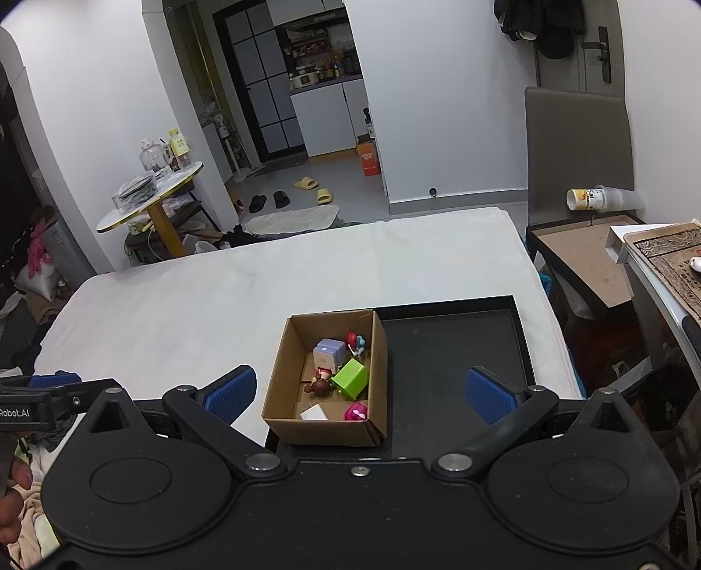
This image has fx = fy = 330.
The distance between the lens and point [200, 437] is 0.06 m.
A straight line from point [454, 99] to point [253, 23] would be 2.54 m long.
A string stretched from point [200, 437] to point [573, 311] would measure 0.69 m.
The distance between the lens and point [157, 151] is 1.19 m.
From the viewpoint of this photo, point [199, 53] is 2.48 m away.
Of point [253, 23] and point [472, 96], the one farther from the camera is point [253, 23].
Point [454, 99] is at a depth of 1.42 m.
